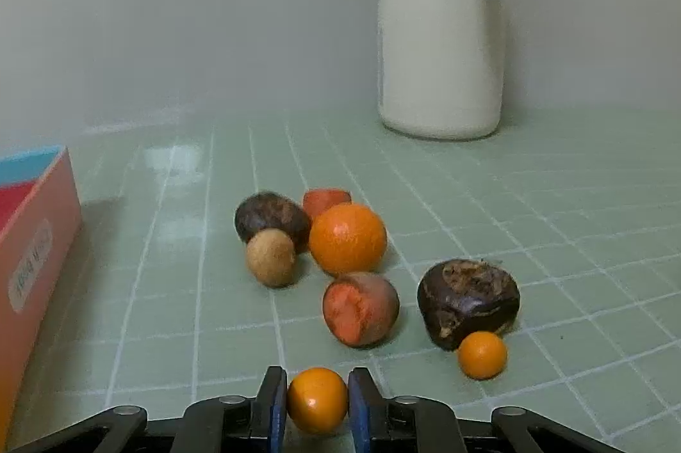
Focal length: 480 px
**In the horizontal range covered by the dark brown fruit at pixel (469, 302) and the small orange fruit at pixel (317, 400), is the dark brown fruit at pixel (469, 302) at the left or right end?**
Right

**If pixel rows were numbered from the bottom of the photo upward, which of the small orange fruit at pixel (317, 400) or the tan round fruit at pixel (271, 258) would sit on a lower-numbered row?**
The small orange fruit

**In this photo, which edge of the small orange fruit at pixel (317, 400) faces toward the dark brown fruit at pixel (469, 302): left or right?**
Right

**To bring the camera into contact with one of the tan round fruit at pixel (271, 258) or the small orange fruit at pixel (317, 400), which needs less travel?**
The small orange fruit

